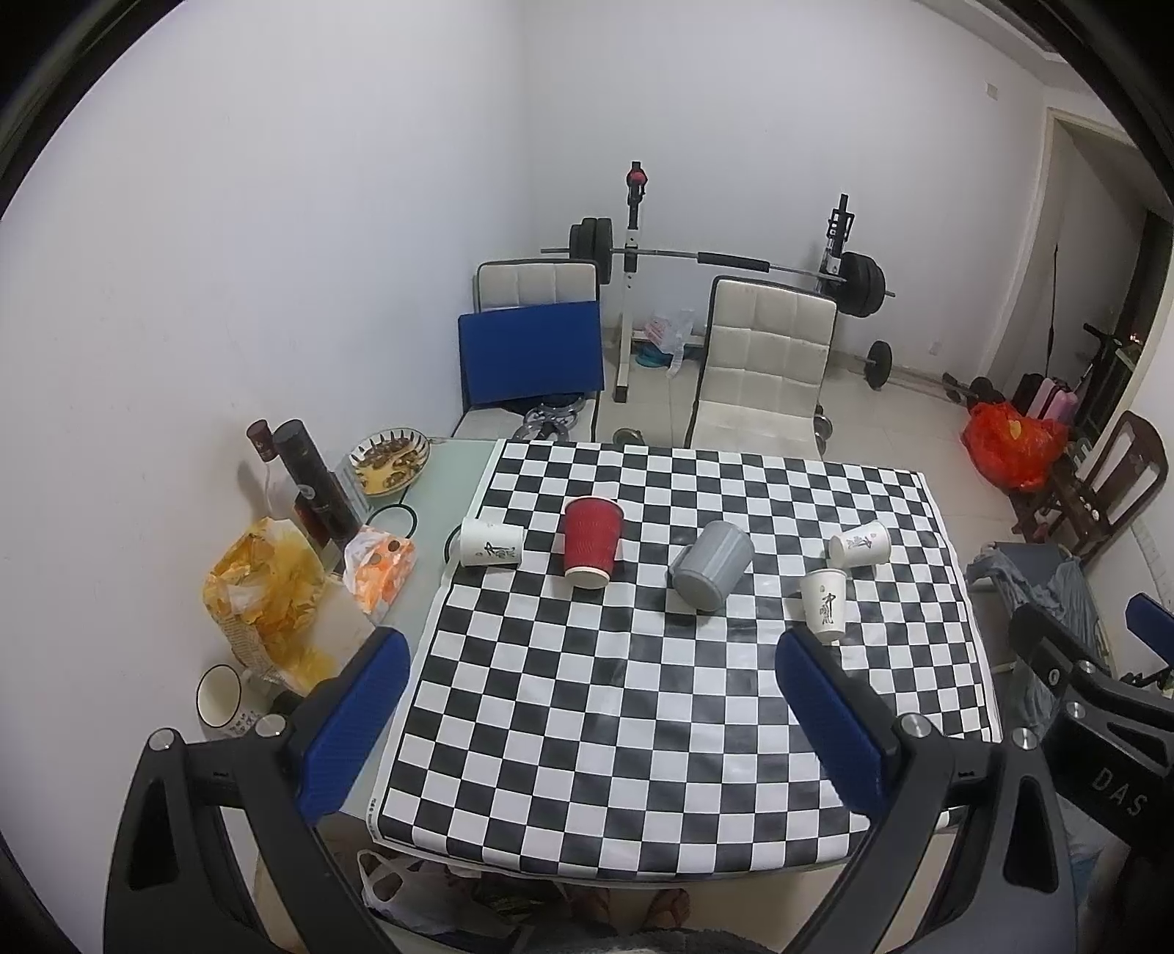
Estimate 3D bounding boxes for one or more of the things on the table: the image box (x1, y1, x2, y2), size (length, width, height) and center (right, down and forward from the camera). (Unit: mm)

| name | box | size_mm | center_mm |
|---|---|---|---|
| gray cup | [668, 521, 754, 613] | [107, 82, 82] | [174, 130, 603] |
| red paper cup | [564, 497, 624, 589] | [109, 79, 82] | [9, 101, 637] |
| white paper cup | [457, 519, 525, 567] | [92, 51, 69] | [-137, 106, 646] |

